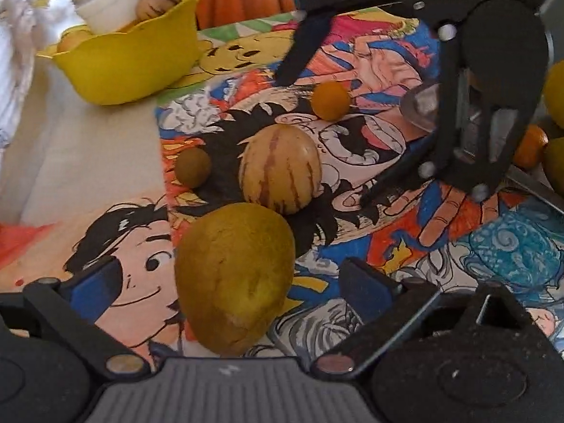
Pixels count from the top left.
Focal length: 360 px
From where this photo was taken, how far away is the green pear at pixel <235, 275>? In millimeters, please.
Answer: ~135mm
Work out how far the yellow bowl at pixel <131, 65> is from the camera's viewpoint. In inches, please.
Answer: ~14.4in
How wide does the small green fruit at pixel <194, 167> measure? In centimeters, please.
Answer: ~2.7cm
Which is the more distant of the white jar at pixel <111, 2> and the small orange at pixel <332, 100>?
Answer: the white jar
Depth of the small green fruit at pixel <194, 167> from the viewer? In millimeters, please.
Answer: ~253mm
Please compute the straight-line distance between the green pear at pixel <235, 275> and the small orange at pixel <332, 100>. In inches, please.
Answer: ~7.5in
